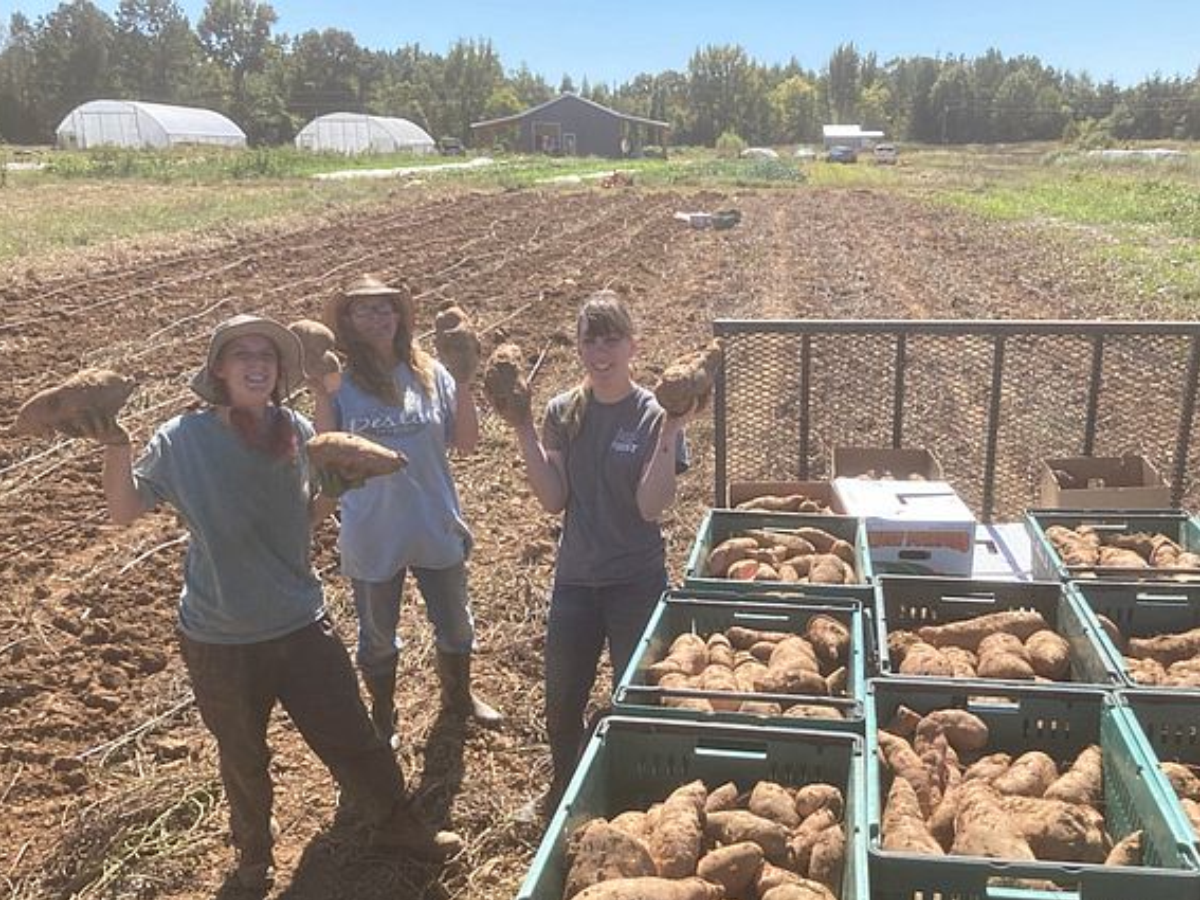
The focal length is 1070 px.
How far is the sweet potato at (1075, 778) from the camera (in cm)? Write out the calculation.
Opposite edges: (1090, 745), (1090, 806)
Physical size ~ 16.8 cm
Size in the image = 806 - 745 = 61 px
Distance = focal length * physical size / size in the image = 1070 * 16.8 / 61 = 294.7 cm
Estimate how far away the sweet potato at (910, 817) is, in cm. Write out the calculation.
Opposite edges: (903, 778), (903, 852)
Physical size ~ 18.8 cm
Size in the image = 852 - 778 = 74 px
Distance = focal length * physical size / size in the image = 1070 * 18.8 / 74 = 271.8 cm
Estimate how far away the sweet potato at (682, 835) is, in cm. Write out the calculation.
Opposite edges: (686, 783), (679, 878)
Physical size ~ 23.9 cm
Size in the image = sqrt((686 - 679)**2 + (878 - 783)**2) = 95 px
Distance = focal length * physical size / size in the image = 1070 * 23.9 / 95 = 269.2 cm
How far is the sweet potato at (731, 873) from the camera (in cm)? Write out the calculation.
Opposite edges: (759, 846), (726, 896)
Physical size ~ 14.9 cm
Size in the image = sqrt((759 - 726)**2 + (896 - 846)**2) = 60 px
Distance = focal length * physical size / size in the image = 1070 * 14.9 / 60 = 265.7 cm
